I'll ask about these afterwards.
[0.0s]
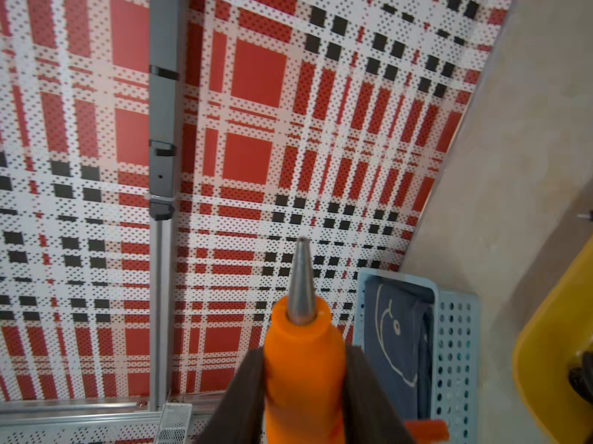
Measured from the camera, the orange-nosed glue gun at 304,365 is 7.4 centimeters away.
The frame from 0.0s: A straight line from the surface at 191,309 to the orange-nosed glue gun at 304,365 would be 46.7 centimeters long.
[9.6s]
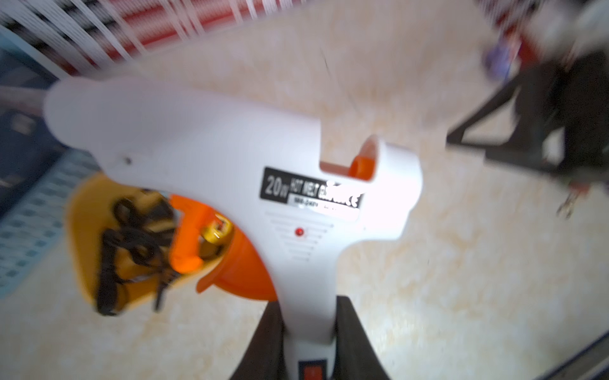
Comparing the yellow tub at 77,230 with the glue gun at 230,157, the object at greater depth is the yellow tub.
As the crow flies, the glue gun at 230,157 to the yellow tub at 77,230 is 33.4 centimeters.
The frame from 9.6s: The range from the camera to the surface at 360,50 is 40.3 centimeters.
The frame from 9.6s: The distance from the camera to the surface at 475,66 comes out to 40.9 centimeters.
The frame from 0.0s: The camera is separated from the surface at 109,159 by 35.2 centimeters.
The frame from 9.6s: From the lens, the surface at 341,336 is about 7.0 centimeters away.
